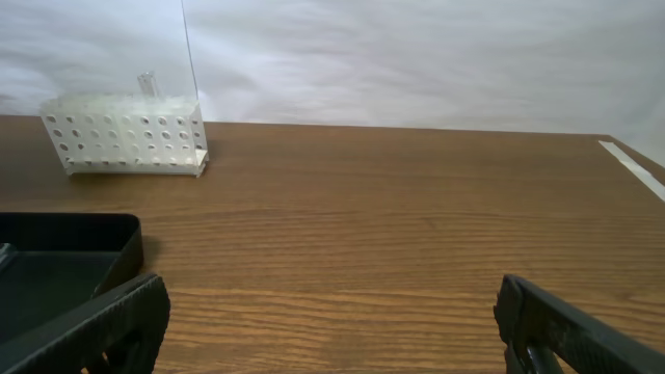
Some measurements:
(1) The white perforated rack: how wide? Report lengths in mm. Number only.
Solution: 102
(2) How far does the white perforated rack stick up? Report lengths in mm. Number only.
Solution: 88
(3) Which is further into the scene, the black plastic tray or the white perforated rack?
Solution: white perforated rack
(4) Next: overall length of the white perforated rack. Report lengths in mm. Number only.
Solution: 193
